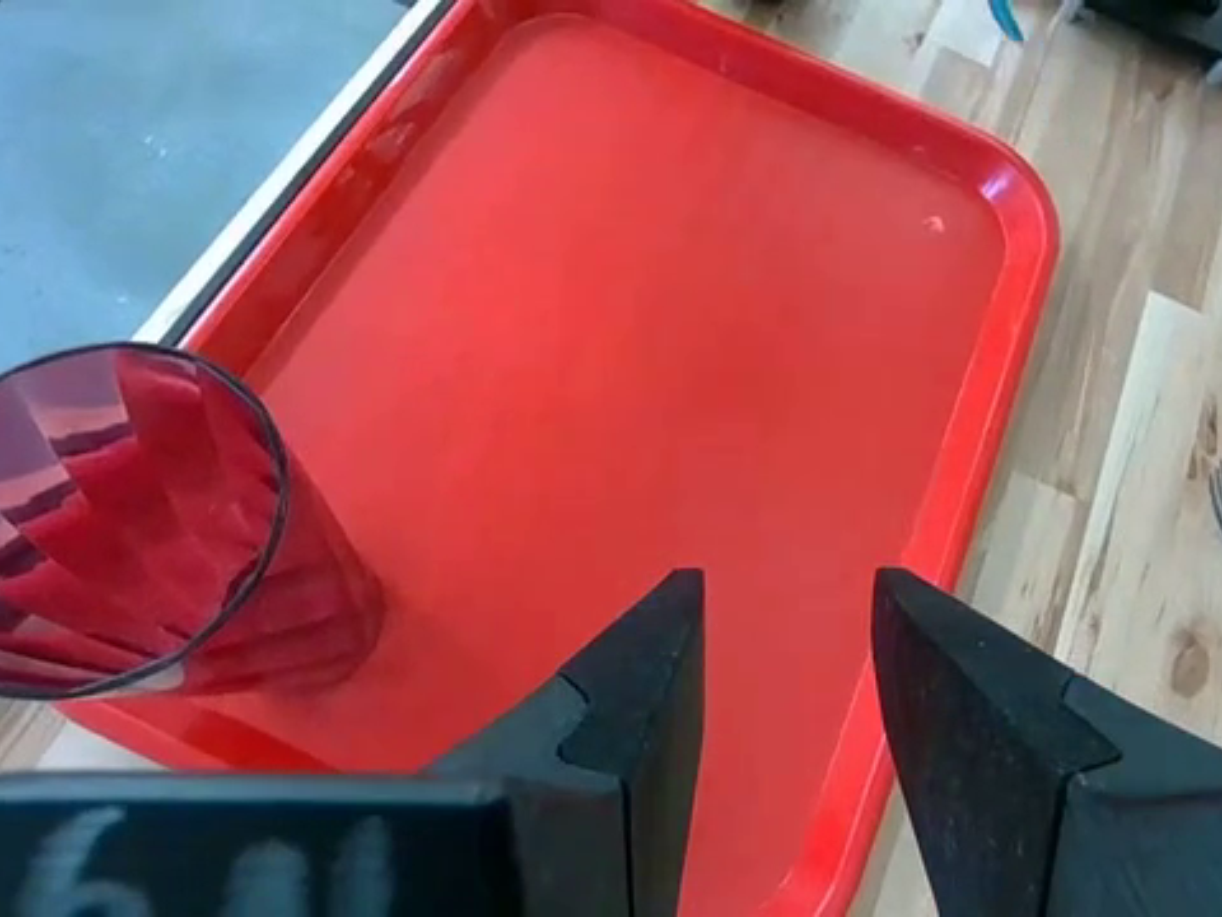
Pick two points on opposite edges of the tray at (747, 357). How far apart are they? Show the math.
Actual span: about 36.1 cm
Opposite edges: (207, 310), (962, 558)
Apparent span = sqrt((962 - 207)^2 + (558 - 310)^2) = 795 px
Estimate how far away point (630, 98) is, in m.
0.47
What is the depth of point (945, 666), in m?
0.08
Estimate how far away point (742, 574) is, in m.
0.38
